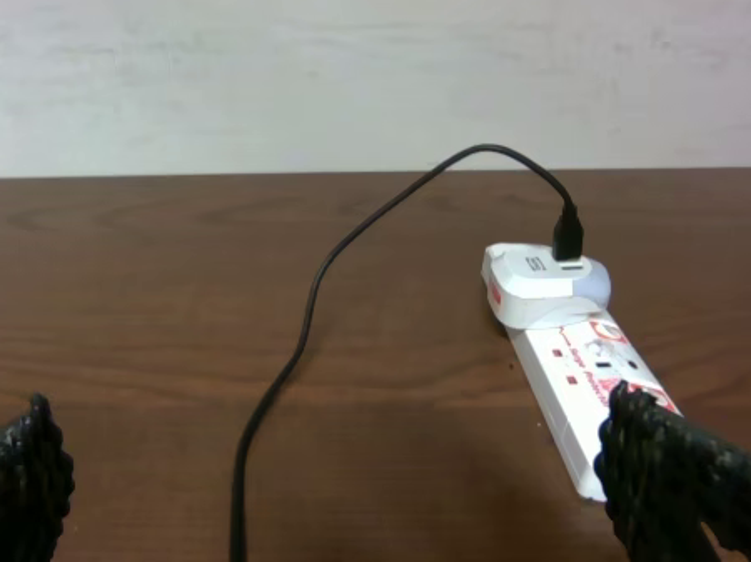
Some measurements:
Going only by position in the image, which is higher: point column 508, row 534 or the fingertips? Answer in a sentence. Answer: The fingertips are higher in the image.
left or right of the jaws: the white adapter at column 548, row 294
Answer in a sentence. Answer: Horizontally, the white adapter at column 548, row 294 is offset from the gripper to the right.
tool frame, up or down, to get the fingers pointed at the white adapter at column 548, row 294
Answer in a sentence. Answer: To aim directly at the white adapter at column 548, row 294, the end effector must shift, in its own frame, down.
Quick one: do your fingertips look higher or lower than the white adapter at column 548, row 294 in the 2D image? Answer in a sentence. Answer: The fingertips are lower in the 2D image.
